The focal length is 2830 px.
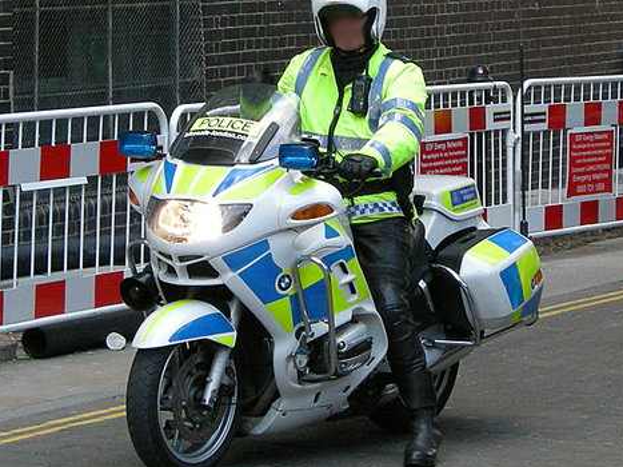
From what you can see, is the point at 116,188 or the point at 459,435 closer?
the point at 459,435

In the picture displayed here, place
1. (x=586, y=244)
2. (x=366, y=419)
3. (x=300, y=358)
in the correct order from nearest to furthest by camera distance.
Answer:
(x=300, y=358), (x=366, y=419), (x=586, y=244)

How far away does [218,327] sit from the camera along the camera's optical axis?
37.0 ft

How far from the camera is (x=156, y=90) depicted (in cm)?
2358

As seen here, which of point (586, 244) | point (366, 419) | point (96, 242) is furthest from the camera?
point (586, 244)

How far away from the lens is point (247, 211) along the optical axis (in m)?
11.3

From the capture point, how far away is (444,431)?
13.6 m

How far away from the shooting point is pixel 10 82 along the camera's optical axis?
20822mm

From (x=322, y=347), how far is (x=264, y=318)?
1.71 feet

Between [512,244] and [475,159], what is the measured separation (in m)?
9.21

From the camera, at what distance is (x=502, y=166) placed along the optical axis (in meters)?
23.3

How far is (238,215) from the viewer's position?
1123cm

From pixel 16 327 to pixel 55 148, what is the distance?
1.09 meters

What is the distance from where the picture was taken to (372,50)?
1255 centimetres

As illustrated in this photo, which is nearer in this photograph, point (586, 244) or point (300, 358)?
point (300, 358)

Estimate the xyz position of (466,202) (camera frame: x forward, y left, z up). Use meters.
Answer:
(13.61, -0.74, 0.15)

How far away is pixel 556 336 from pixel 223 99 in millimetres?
6322

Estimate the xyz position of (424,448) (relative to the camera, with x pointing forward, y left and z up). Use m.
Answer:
(12.25, -0.49, -0.93)

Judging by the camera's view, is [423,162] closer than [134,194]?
No

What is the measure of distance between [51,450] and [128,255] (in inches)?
43.4

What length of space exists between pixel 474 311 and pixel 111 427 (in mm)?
2142

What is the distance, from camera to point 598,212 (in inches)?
964

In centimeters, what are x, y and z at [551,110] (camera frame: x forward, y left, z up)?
(2341, -199, 102)
